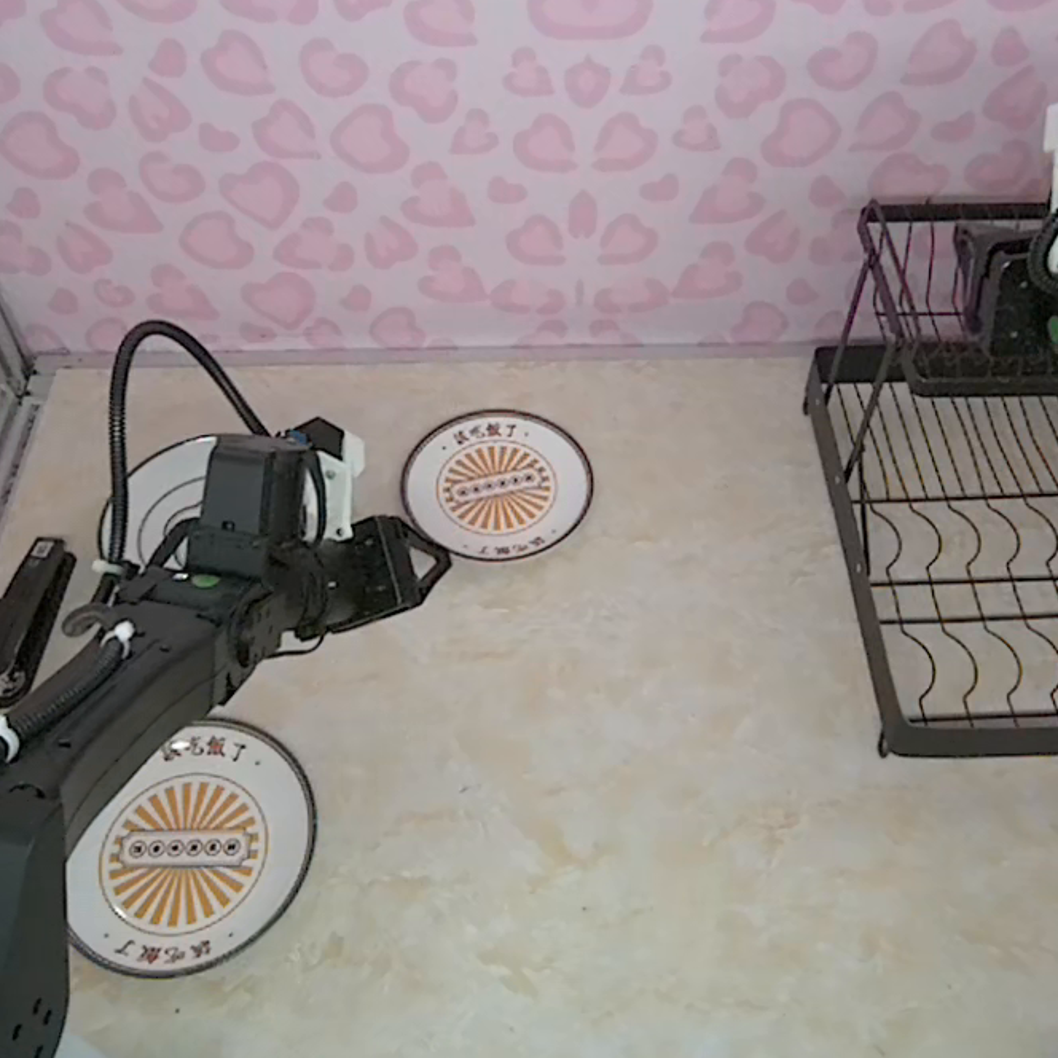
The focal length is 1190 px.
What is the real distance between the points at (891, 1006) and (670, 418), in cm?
55.8
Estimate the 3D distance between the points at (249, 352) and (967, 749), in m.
0.80
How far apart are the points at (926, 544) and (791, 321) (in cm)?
30.3
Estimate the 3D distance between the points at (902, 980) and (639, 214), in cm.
68.8
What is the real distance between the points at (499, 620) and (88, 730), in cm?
53.9
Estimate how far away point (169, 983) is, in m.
0.84
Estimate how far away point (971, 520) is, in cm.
106.9
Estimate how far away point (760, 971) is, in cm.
85.0
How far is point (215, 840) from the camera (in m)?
0.90
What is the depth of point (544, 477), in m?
1.13
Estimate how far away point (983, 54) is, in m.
1.02
